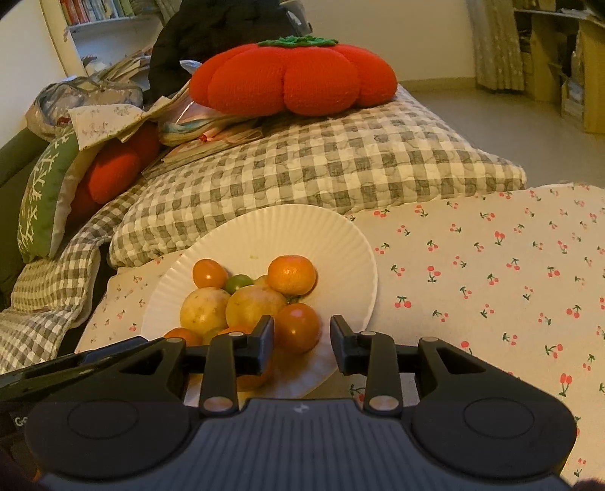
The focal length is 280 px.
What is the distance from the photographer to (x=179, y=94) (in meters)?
0.486

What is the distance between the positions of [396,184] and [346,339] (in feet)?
0.755

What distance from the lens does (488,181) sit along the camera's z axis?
0.266m

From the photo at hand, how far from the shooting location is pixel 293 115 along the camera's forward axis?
0.438 metres

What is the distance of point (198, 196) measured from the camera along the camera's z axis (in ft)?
1.128

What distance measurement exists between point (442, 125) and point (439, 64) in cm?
200.9

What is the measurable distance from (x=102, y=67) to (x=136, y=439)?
1.690 meters

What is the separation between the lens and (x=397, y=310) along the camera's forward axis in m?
0.213

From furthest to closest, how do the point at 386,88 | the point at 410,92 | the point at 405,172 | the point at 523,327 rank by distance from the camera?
the point at 410,92
the point at 386,88
the point at 405,172
the point at 523,327

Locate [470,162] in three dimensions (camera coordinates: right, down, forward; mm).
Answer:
(195, -108, 266)

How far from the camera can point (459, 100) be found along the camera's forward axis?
57.89 inches

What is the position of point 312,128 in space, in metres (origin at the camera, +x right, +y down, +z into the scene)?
(0.017, -0.178, 0.364)

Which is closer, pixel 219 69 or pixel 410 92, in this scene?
pixel 219 69

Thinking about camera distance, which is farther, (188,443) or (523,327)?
(523,327)

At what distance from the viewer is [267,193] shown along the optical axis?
1.056 feet

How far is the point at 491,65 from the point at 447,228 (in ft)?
6.689

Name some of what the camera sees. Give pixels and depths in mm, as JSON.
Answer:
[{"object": "grey checked quilt", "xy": [340, 162], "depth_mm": 303}, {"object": "white fluted plate", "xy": [333, 241], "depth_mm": 238}, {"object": "cherry-print cloth", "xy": [491, 286], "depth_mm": 197}, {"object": "reddish-orange fruit", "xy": [297, 326], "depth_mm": 171}]

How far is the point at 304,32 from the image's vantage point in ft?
2.642
